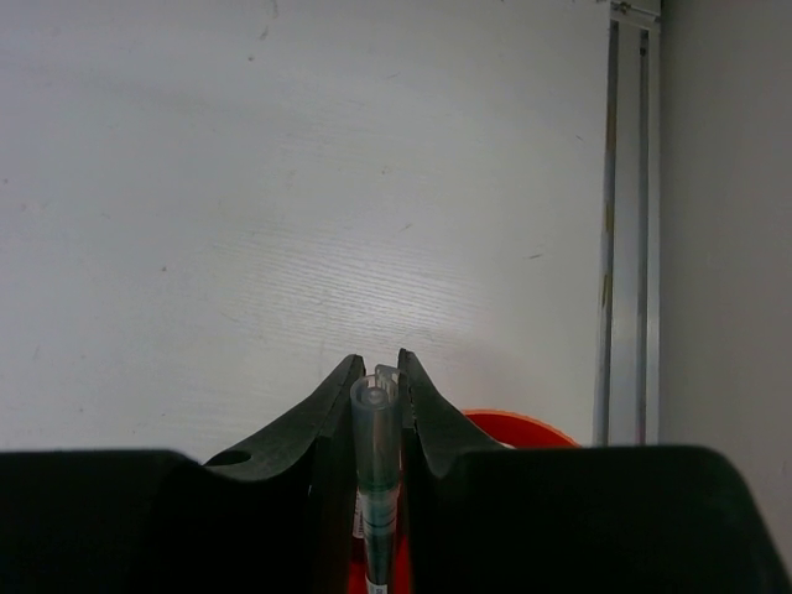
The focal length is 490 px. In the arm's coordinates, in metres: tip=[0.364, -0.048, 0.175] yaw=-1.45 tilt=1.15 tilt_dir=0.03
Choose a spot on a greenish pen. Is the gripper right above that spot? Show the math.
Greenish pen: pixel (376, 495)
Where the gripper would land: (339, 399)
Error right in the image: about -0.004 m
Error up in the image: about -0.036 m
Image right, in the arm's axes = (cos(yaw), sin(yaw)) = (cos(-1.45), sin(-1.45)) = (0.121, -0.993)
Image up, in the arm's axes = (-sin(yaw), cos(yaw)) = (0.993, 0.121)
Move = error right * image right + error up * image up = -0.004 * (0.121, -0.993) + (-0.036) * (0.993, 0.121) = (-0.036, 0.000) m
New position = tip + move = (0.364, -0.048) + (-0.036, 0.000) = (0.328, -0.048) m
Length of the move = sqrt((-0.036)^2 + 0.000^2) = 0.036 m
Lined up (within 0.02 m)? 0.036 >= 0.02, so no
